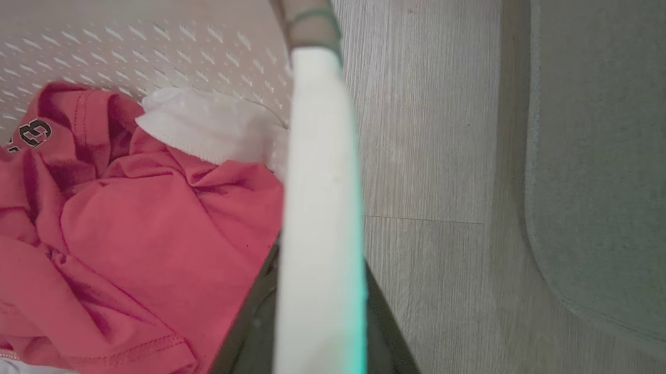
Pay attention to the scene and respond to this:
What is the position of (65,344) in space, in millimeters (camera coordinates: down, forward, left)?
(72, 128, 120)

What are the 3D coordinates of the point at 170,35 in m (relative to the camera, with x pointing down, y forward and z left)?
(-0.073, 0.138, 0.078)

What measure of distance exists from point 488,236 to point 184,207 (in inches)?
13.11

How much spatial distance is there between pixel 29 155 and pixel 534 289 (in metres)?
0.463

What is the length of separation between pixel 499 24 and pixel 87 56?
432 mm

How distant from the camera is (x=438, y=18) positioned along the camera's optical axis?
0.389m

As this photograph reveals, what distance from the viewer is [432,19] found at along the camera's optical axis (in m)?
0.389

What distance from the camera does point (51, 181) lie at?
15.5 cm

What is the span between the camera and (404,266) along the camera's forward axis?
0.366m

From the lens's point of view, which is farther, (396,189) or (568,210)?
(396,189)

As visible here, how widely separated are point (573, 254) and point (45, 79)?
351mm

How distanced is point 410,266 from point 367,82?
0.232m

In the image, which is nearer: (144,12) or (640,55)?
(144,12)

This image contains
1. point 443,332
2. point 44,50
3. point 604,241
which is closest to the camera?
point 44,50

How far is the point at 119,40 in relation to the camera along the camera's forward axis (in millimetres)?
144

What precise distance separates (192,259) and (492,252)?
333 millimetres

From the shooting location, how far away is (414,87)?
1.264 ft

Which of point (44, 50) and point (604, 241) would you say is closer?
point (44, 50)

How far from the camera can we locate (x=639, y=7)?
0.507 feet

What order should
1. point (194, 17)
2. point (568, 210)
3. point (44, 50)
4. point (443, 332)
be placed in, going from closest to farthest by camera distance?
point (194, 17) → point (44, 50) → point (568, 210) → point (443, 332)

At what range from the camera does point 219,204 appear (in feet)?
0.498

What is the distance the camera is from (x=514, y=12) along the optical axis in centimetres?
38.3

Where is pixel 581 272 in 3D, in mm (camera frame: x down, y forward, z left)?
(55, 205, -159)
